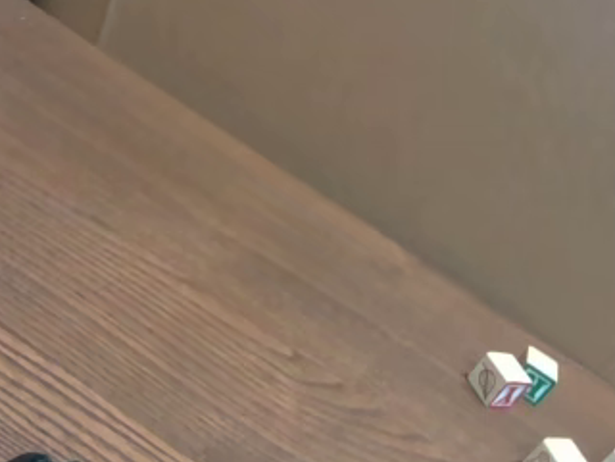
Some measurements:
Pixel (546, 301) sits 605 mm from the camera.
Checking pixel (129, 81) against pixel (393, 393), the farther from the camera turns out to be pixel (129, 81).
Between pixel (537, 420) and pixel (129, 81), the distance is 501 mm.
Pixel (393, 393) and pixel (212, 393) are 134 mm apart.
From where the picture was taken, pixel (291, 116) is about 666 mm away.
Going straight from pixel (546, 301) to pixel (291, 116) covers 324 mm.
